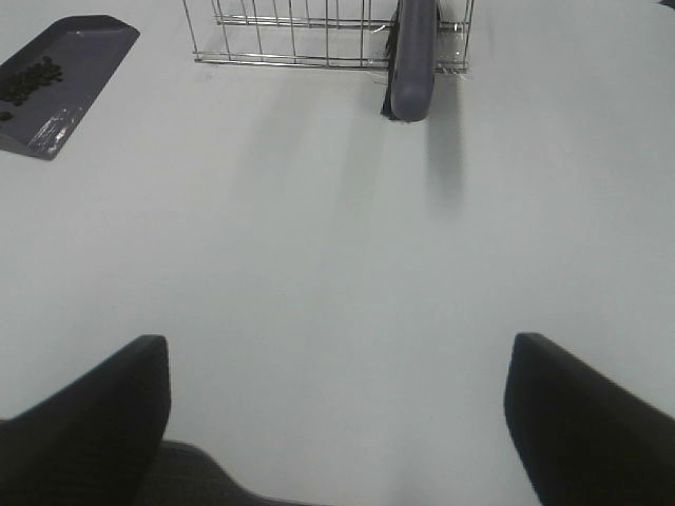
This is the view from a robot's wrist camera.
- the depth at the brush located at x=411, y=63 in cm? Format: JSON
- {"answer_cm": 35}
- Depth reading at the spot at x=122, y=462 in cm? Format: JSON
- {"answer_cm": 10}
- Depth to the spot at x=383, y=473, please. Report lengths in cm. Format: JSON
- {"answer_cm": 32}
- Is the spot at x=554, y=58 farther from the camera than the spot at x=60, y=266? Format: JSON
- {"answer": true}
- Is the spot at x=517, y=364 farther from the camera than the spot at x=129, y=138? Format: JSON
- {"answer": false}
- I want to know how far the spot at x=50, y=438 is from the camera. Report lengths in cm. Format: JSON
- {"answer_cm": 8}
